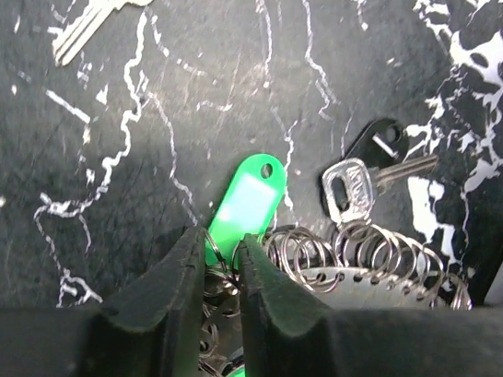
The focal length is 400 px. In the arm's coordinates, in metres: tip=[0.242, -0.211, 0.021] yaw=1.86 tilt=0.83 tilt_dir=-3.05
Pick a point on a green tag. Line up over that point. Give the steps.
Green tag: at (257, 188)
Where the gripper would land: (220, 240)
Error right in the image ≈ 0.014 m
Error up in the image ≈ 0.020 m
Image right, in the arm's axes = (cos(yaw), sin(yaw)) = (cos(1.86), sin(1.86)) = (-0.285, 0.958)
Image up, in the arm's axes = (-sin(yaw), cos(yaw)) = (-0.958, -0.285)
Move = error right × image right + error up × image up = 0.014 × (-0.285, 0.958) + 0.020 × (-0.958, -0.285) = (-0.023, 0.008) m
Goal = tip + move = (0.242, -0.211) + (-0.023, 0.008) = (0.219, -0.203) m
Distance to move = √((-0.023)² + 0.008²) = 0.024 m
Lined up already (within 0.02 m)? 0.024 ≥ 0.02, so no
